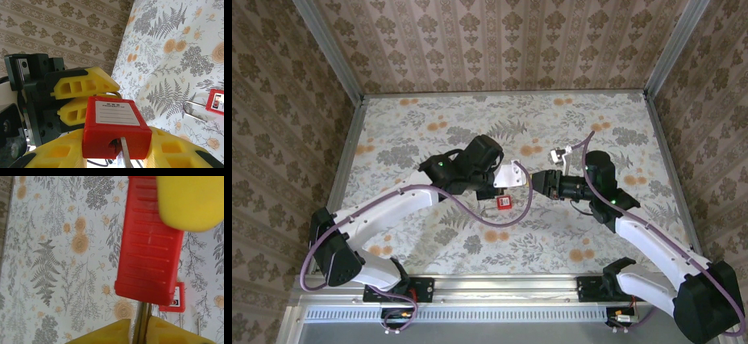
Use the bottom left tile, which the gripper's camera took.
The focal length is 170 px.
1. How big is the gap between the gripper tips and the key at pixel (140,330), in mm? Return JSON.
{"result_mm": 12}
